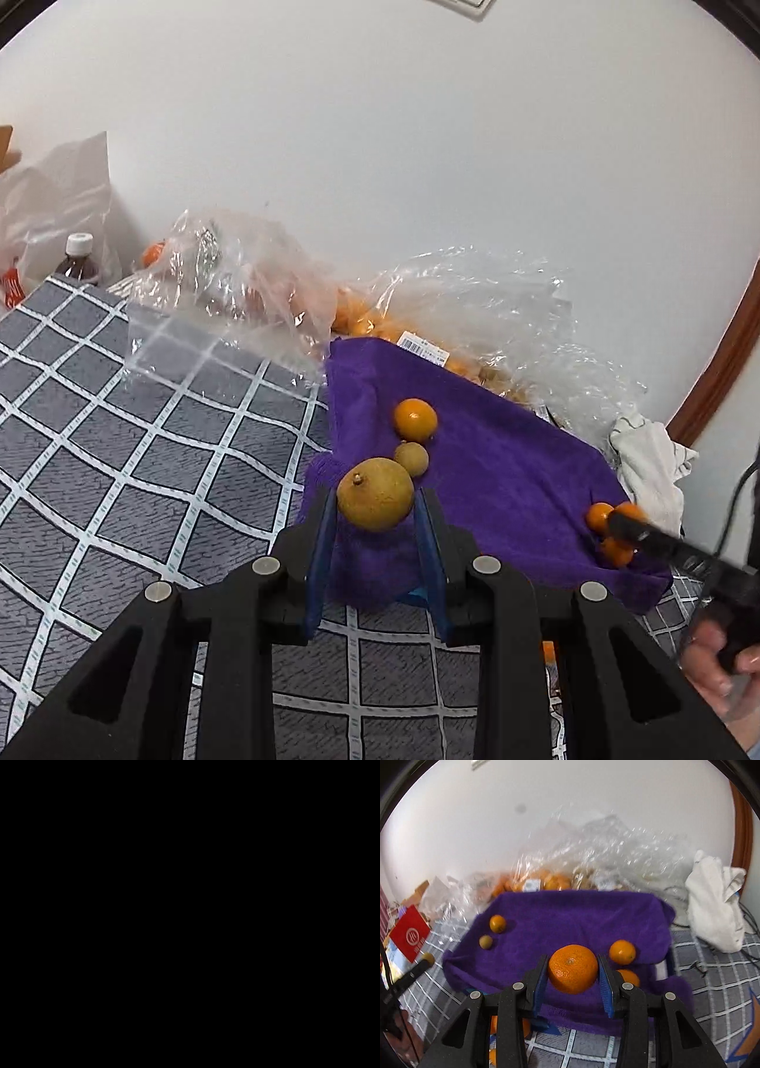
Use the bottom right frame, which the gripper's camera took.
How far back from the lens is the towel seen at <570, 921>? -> 0.252 m
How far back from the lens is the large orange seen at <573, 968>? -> 0.097 m
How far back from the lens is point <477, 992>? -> 0.064 m
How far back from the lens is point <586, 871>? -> 0.314 m
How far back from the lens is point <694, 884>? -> 0.196 m
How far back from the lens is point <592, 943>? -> 0.211 m
